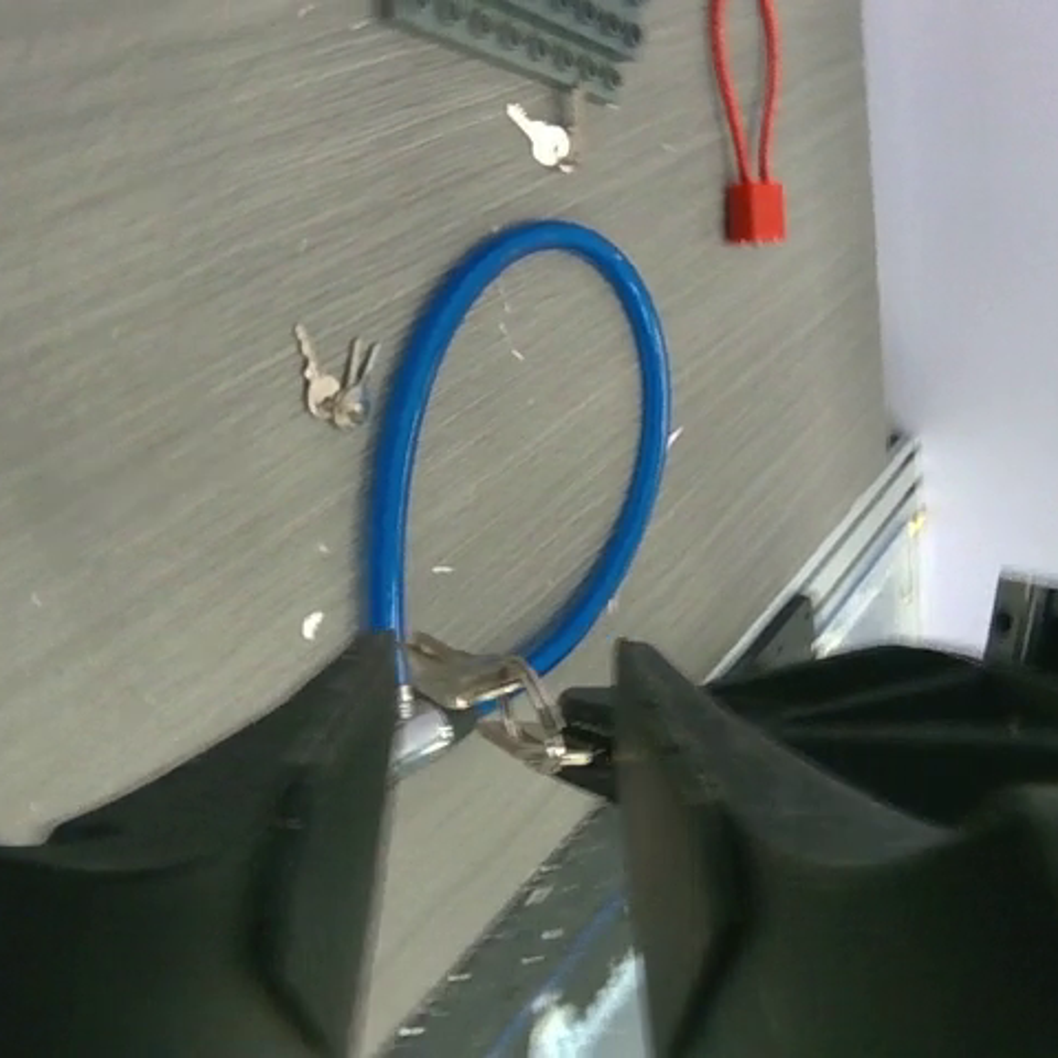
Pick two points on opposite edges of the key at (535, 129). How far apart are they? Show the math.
Physical span ≈ 3.1 cm
Edges: (510, 104), (563, 157)
Span in the image = √((563 − 510)² + (157 − 104)²) = 75 px
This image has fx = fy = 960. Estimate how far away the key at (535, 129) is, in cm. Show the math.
Depth = focal length × physical span / span in the image = 960 × 3.1 / 75 = 39.7 cm
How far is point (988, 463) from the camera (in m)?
0.73
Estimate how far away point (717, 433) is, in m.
0.54
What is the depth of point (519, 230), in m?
0.38
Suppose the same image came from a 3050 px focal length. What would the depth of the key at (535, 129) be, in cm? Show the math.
Depth = focal length × physical span / span in the image = 3050 × 3.1 / 75 = 126.1 cm
